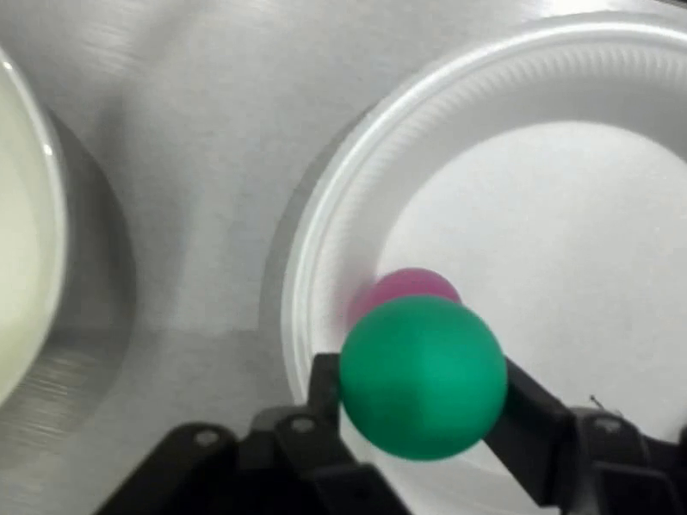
- Quick one: depth of the green ball?
a. 72mm
b. 146mm
c. 597mm
d. 296mm
- b. 146mm
- Is the green ball small enough across to fit a 24mm opening?
a. No
b. Yes
- a. No
- Can you estimate how far the white plate at x=580, y=258 is from the green ball at x=422, y=379?
a. 306mm
b. 81mm
c. 157mm
d. 42mm
- c. 157mm
